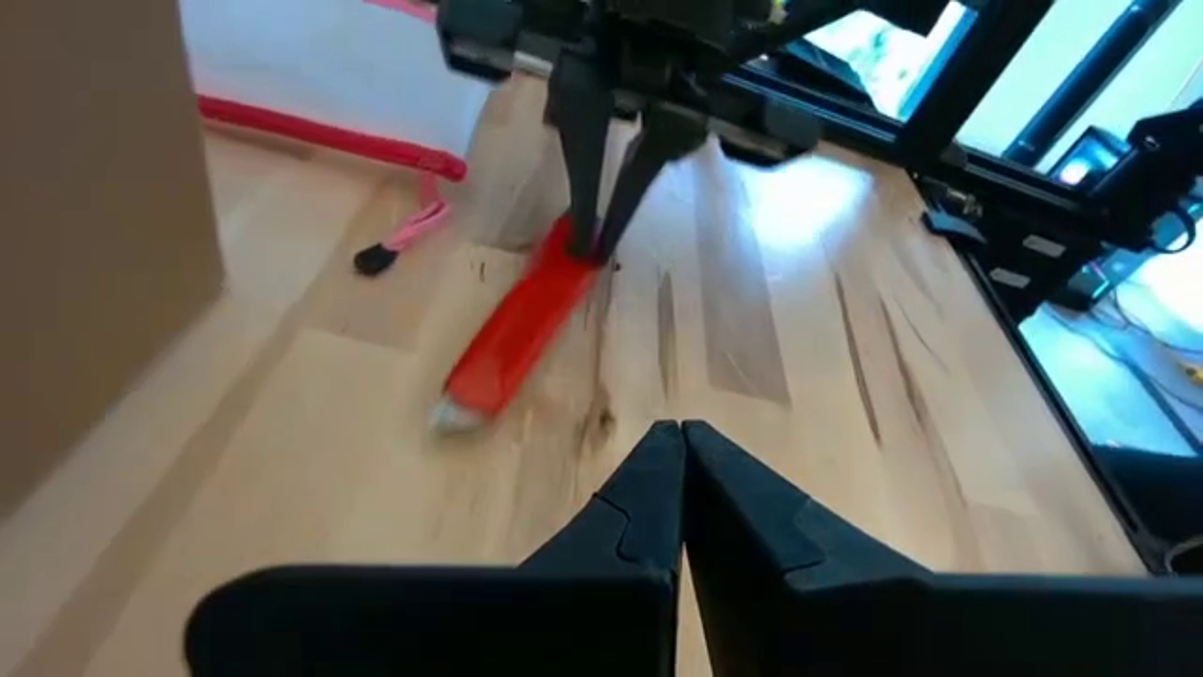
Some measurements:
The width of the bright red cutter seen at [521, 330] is 0.028 metres.
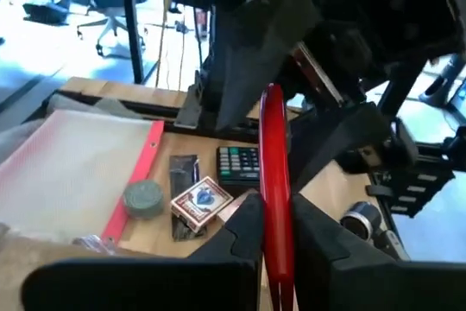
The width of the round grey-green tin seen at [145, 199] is 0.065 metres.
